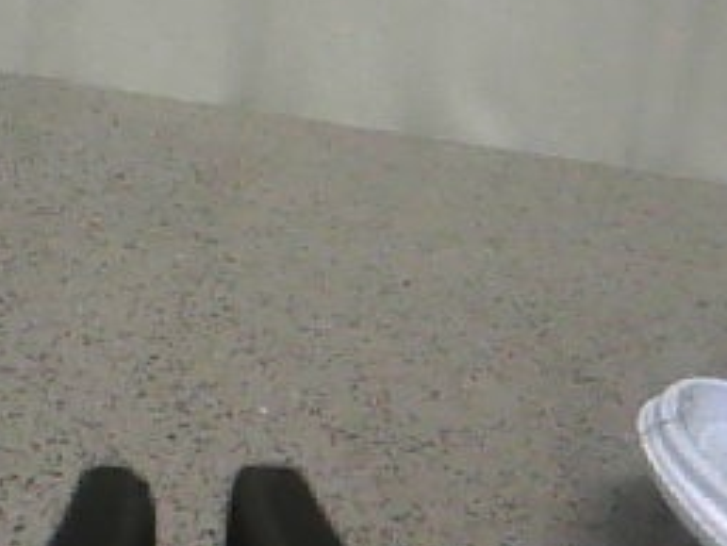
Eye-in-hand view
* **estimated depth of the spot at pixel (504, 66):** 64.1cm.
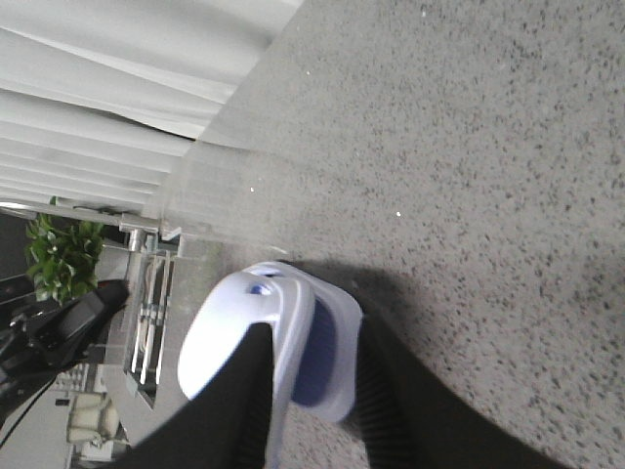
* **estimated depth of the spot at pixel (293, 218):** 44.5cm.
